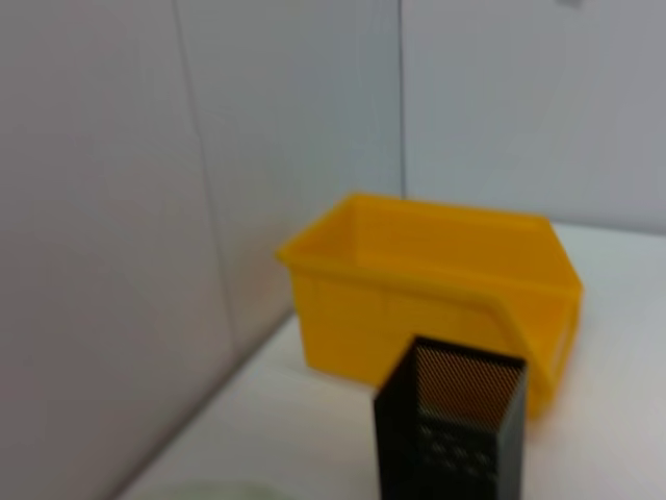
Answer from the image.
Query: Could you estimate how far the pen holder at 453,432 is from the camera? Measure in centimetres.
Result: 34.0
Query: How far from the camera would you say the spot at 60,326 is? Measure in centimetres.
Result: 41.5
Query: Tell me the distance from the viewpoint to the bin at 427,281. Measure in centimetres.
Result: 45.4
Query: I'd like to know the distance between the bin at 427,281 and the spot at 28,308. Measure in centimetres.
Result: 26.2
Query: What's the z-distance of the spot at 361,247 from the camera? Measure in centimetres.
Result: 62.4
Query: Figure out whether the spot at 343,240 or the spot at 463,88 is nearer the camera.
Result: spot at 343,240
